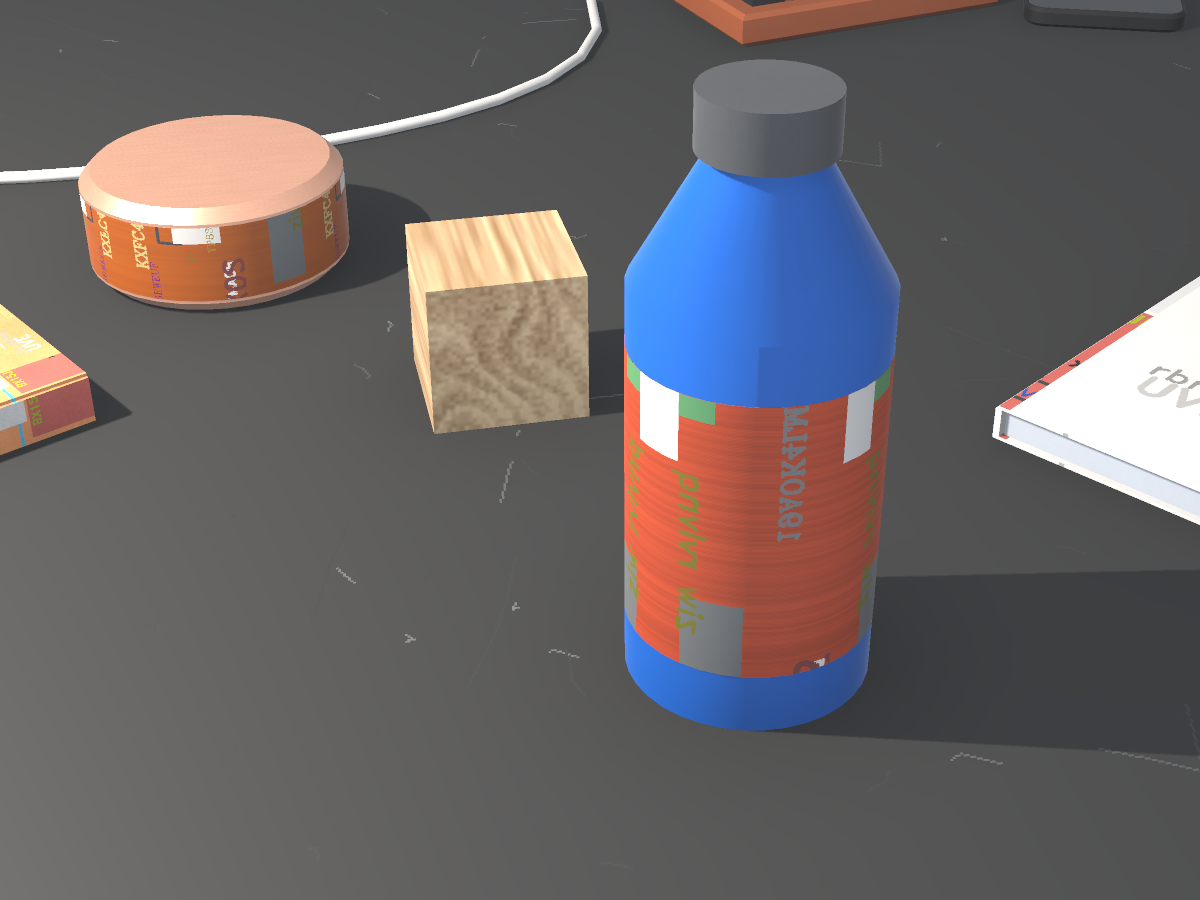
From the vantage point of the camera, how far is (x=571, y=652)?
0.44 metres

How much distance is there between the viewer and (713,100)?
361mm

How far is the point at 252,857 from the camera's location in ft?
1.26

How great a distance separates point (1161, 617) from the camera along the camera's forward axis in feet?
1.48

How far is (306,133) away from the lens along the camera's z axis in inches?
24.58

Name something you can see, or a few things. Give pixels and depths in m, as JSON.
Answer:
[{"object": "cube", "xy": [498, 320], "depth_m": 0.512}]

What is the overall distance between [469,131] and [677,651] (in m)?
0.35

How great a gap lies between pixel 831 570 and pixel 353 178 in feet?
1.11

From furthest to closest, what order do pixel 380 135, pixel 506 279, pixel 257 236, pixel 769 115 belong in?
pixel 380 135 → pixel 257 236 → pixel 506 279 → pixel 769 115

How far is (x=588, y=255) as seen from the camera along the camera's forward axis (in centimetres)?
62.4

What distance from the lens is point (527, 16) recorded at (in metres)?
0.83

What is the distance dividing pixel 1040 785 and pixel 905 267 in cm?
25.1

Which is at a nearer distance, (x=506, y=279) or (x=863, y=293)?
(x=863, y=293)

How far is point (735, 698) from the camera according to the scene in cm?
41.2

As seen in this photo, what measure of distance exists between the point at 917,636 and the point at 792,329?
0.365 ft

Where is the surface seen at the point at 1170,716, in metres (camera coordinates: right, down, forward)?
(0.128, 0.060, 0.419)

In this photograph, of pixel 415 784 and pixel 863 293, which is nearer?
pixel 863 293

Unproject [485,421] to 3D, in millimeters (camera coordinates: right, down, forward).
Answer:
(-32, -8, 527)
